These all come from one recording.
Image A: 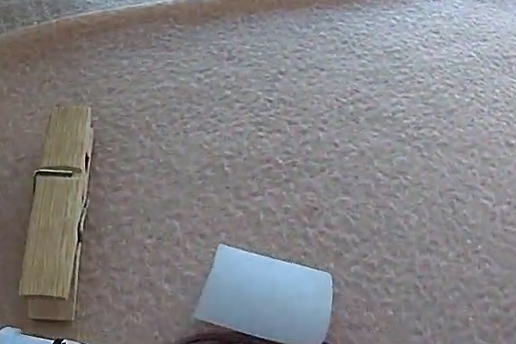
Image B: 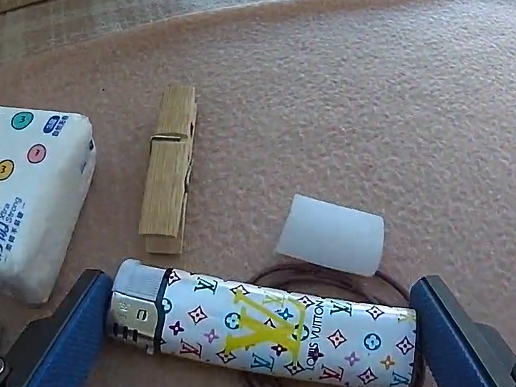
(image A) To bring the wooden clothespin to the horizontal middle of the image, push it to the right.
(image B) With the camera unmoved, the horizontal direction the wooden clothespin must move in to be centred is right.
